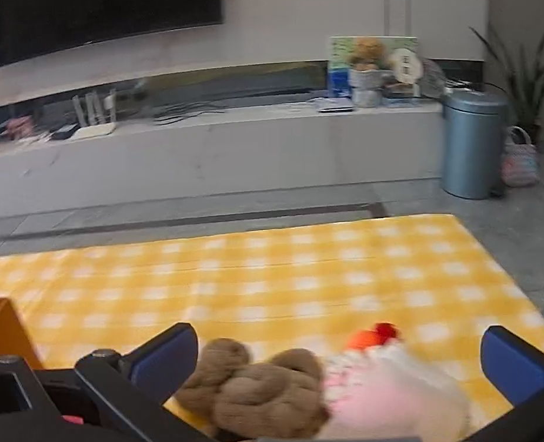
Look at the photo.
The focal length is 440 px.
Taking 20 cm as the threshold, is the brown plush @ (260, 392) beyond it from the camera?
yes

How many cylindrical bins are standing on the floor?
There is one cylindrical bin on the floor.

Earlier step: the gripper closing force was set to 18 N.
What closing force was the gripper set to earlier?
It was set to 18 N.

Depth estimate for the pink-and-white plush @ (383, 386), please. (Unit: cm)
It's about 27 cm away.

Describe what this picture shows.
Gripper fingers with blue pads are near a brown plush and a pink-and-white one on a yellow checked tablecloth, with a white router, a cylindrical bin and a plant in the background.

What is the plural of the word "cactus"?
The plural is "cacti" or "cactuses".

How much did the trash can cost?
Can't tell from the photo.

